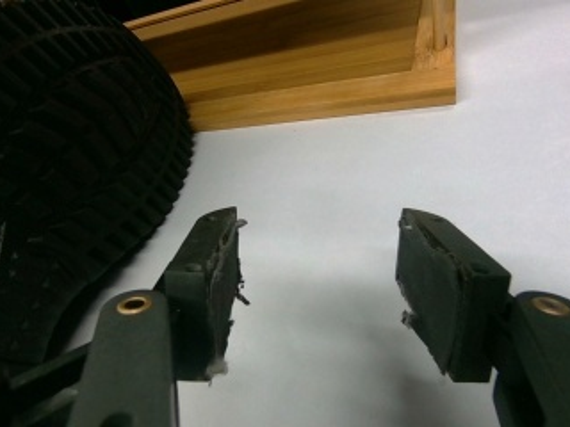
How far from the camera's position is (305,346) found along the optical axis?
128 mm

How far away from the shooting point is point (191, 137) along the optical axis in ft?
0.770

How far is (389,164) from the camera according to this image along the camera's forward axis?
0.170 m

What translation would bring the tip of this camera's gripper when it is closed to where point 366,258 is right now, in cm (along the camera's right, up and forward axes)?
(2.1, -0.8, 3.0)

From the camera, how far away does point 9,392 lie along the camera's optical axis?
5.6 cm

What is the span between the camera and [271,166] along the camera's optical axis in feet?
0.642

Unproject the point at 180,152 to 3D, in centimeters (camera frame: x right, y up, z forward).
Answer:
(-5.8, 3.4, 21.4)

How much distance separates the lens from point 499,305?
7.0cm

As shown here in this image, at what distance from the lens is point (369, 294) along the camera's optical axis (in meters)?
0.133

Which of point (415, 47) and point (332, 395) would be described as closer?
point (332, 395)

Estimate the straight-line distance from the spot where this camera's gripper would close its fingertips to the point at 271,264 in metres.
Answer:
0.046

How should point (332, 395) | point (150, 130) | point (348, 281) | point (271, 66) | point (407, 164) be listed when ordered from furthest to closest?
1. point (271, 66)
2. point (150, 130)
3. point (407, 164)
4. point (348, 281)
5. point (332, 395)

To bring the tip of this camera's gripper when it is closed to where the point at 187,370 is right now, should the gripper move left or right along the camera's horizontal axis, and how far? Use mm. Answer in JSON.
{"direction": "left", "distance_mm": 28}

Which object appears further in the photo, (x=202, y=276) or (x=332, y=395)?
(x=332, y=395)

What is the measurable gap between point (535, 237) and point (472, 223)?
0.77 inches

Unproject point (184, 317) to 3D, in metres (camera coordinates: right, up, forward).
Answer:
(-0.019, -0.020, 0.074)

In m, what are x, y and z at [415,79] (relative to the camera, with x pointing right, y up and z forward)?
(0.064, 0.066, 0.190)

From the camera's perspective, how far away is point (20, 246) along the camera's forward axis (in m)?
0.140

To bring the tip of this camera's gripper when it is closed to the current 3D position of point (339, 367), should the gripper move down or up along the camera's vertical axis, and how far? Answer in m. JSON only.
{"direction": "down", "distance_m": 0.039}

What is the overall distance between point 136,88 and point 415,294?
0.557 ft

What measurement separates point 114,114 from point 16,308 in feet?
0.297

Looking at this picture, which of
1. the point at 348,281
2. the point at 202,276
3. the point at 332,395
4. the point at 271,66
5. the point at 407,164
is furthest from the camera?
the point at 271,66

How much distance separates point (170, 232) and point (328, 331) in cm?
9.7

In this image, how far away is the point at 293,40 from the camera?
0.280 metres

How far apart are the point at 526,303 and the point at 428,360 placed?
0.055 meters

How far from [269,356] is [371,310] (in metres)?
0.037

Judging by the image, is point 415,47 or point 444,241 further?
point 415,47
